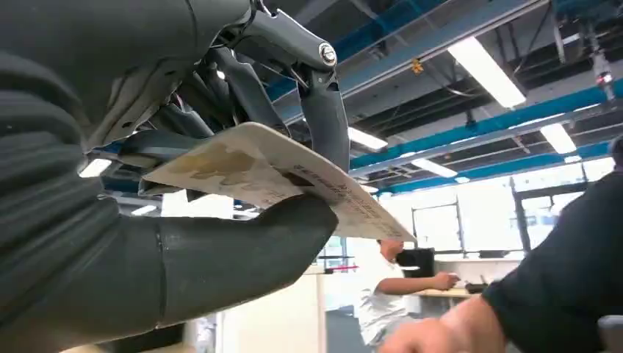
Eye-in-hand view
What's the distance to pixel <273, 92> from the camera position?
~345.5 centimetres
